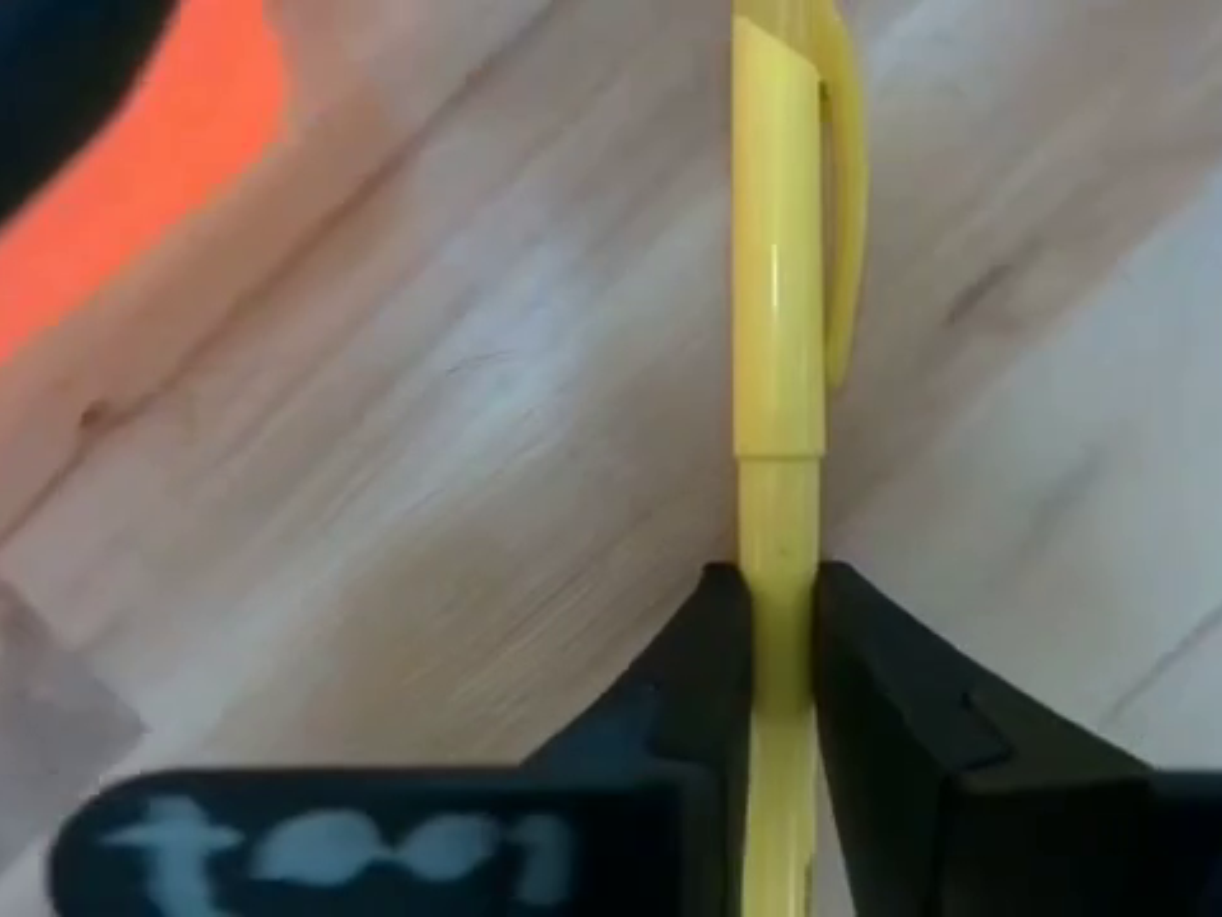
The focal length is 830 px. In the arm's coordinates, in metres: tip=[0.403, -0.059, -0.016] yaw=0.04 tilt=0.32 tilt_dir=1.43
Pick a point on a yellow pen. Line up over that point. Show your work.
Yellow pen: at (798, 90)
Spot straight below the gripper: (792, 610)
Gap right in the image ≈ -0.003 m
Gap up in the image ≈ 0.059 m
Image right, in the arm's axes = (cos(yaw), sin(yaw)) = (cos(0.04), sin(0.04)) = (0.999, 0.040)
Image up, in the arm's axes = (-sin(yaw), cos(yaw)) = (-0.040, 0.999)
Move = gap right × image right + gap up × image up = -0.003 × (0.999, 0.040) + 0.059 × (-0.040, 0.999) = (-0.005, 0.059) m
Target = tip + move = (0.403, -0.059) + (-0.005, 0.059) = (0.398, 0.000) m
Length of the move = √((-0.005)² + 0.059²) = 0.059 m
Lined up before the move (within 0.02 m)? 0.059 ≥ 0.02, so no
